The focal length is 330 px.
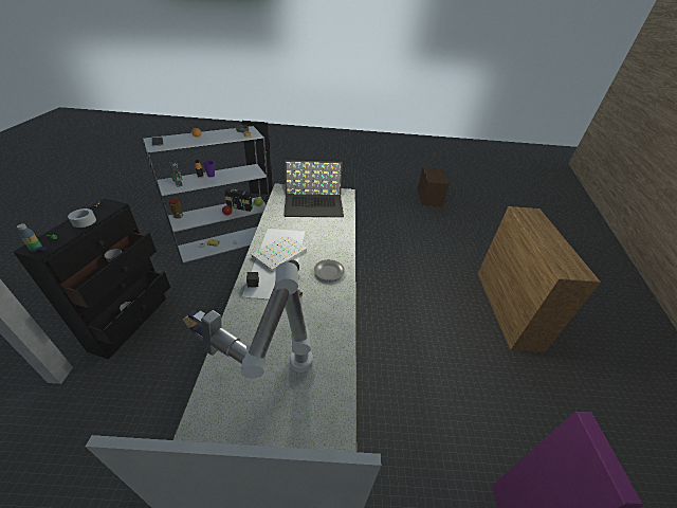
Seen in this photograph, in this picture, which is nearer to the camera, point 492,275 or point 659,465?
point 659,465

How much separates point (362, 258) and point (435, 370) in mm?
1161

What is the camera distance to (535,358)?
2235mm

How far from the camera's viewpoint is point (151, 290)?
2.117m

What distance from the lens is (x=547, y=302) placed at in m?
1.950

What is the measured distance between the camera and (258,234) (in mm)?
1743

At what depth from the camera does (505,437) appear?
1.819 metres

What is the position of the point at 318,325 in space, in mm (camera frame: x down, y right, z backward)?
(285, -78, -1307)

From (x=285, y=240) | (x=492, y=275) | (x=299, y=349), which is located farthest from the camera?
(x=492, y=275)

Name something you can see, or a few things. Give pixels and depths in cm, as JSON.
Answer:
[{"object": "laptop", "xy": [313, 188], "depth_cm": 205.4}, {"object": "plate", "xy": [329, 269], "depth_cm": 156.0}, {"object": "book", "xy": [278, 252], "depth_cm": 160.4}]

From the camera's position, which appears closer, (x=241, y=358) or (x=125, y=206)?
(x=241, y=358)

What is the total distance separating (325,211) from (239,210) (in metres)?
1.178

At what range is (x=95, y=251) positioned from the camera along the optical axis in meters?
1.762

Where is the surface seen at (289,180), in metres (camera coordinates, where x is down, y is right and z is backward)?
(-0.454, -0.304, -2.020)

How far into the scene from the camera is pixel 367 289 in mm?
2639

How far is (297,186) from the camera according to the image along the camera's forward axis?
80.30 inches

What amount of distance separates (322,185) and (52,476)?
200.5 cm

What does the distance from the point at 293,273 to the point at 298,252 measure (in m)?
0.737
